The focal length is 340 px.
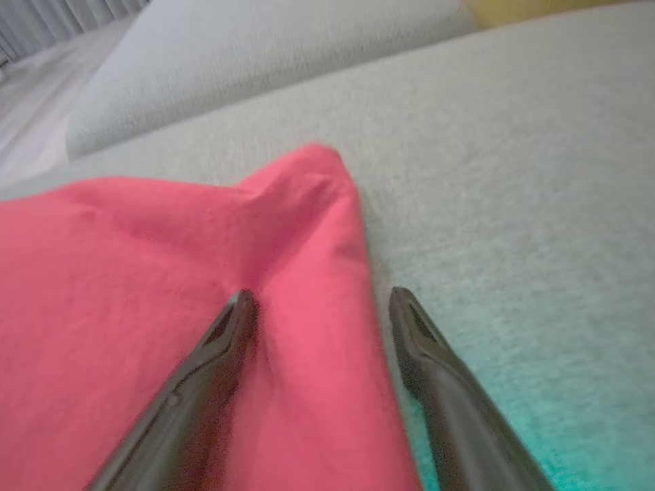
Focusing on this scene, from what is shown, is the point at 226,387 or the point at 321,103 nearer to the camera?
the point at 226,387

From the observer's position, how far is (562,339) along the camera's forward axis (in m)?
0.09

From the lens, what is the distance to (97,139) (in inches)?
15.74

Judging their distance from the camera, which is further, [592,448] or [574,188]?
[574,188]

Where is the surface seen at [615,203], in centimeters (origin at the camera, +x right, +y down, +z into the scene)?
(9.6, -1.4, 11.4)

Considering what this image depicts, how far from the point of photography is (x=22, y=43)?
8.947 feet

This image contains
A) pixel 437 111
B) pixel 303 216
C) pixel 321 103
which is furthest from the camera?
pixel 321 103

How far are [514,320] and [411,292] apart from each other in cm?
2.9

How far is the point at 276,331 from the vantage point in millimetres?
95

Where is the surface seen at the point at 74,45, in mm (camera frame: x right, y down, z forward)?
(-1921, -1523, 2528)

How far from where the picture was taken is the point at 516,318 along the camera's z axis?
9.3cm

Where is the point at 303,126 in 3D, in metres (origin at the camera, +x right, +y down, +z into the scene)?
(-0.013, -0.066, 0.192)

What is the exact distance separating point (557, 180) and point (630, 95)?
75 mm

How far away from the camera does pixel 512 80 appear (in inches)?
7.30

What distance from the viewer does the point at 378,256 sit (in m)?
0.12

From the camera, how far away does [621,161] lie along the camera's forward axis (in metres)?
0.13

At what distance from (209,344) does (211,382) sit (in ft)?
0.04

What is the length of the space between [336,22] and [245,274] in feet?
1.27

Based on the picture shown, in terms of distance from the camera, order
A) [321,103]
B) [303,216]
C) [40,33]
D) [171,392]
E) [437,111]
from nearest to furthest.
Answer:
[171,392]
[303,216]
[437,111]
[321,103]
[40,33]

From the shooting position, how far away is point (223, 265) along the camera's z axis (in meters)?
0.11

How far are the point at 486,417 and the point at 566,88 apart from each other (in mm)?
175

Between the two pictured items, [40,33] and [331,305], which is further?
[40,33]

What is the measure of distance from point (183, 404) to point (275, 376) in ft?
0.09
